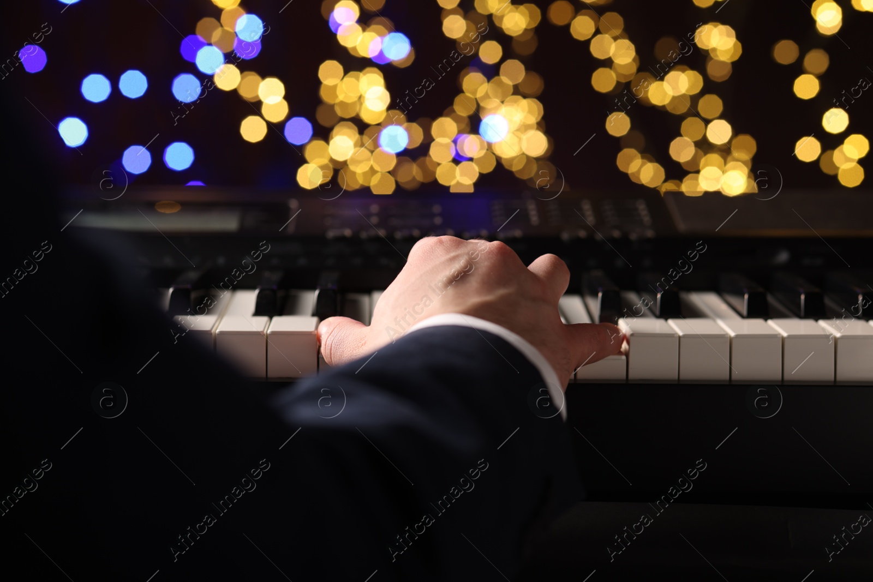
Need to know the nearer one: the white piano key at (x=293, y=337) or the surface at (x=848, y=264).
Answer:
white piano key at (x=293, y=337)
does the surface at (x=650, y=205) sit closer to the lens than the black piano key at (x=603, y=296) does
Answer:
No
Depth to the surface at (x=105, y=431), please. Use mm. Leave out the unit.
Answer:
207
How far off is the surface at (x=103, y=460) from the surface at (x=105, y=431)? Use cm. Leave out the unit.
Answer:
0.7
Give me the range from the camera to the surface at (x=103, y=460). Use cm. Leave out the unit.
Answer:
20.8
